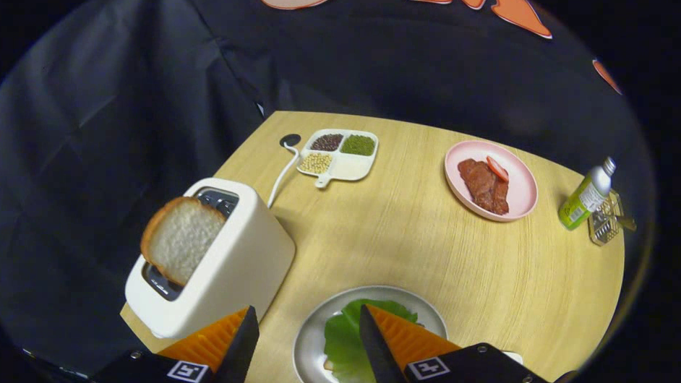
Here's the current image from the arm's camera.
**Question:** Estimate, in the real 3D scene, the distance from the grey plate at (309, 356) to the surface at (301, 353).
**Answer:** 1.3 centimetres

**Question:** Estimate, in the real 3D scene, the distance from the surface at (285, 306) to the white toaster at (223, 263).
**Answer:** 15.7 centimetres

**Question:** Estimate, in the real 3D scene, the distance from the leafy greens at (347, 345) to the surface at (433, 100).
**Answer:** 65.1 centimetres

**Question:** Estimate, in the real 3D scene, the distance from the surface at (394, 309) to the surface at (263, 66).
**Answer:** 94.5 centimetres

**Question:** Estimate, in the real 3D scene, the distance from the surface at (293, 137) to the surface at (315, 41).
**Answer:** 36.4 centimetres

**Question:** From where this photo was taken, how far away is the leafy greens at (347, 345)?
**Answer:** 22.6 centimetres

